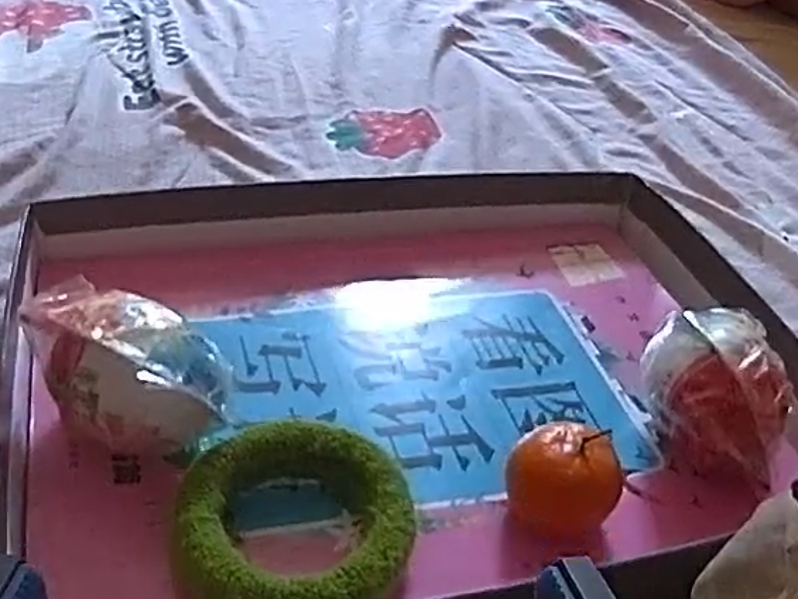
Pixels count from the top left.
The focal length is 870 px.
After a top-bottom mirror of this image, would the blue wrapped ball seen at (x=123, y=370) sit in the left or right half?
Left.
To guide a person at the camera from the red wrapped ball seen at (x=716, y=392) to the blue wrapped ball seen at (x=123, y=370), do I say go right or left?
Left.
If the image were rotated by two quarter turns, would the red wrapped ball seen at (x=716, y=392) sit on the left or right?
Left.
